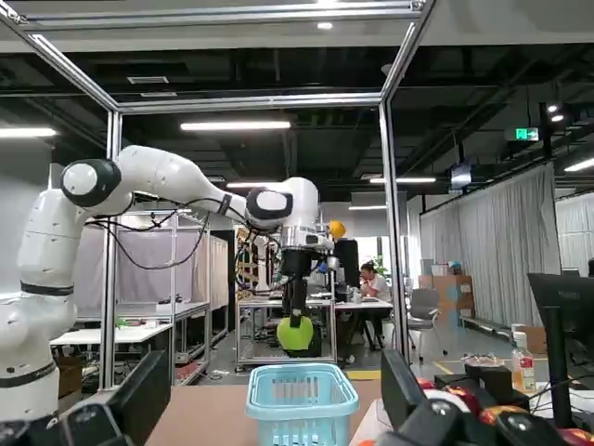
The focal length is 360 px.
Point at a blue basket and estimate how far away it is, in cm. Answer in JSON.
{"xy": [316, 408], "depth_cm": 66.6}
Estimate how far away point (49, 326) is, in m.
0.75
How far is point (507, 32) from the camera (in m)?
2.51
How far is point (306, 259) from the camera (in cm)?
75.6
